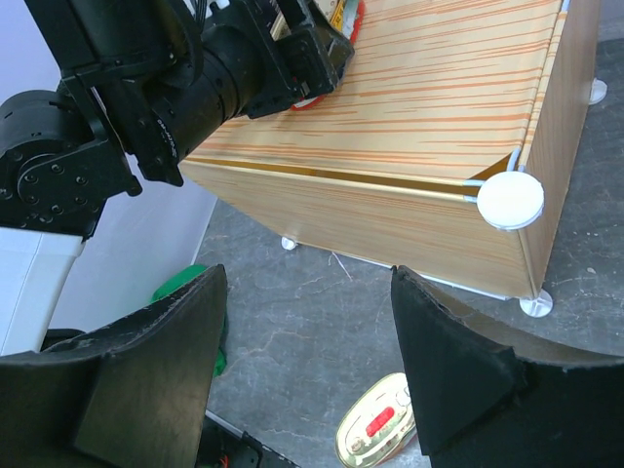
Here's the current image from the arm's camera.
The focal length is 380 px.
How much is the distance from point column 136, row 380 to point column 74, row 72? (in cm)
roughly 18.9 cm

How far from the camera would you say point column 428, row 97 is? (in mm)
I'd say 288 mm.

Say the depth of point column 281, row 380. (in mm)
Roughly 632 mm.

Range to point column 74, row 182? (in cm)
Estimated at 21.8 cm.

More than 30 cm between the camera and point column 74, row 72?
no

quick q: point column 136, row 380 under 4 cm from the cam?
no

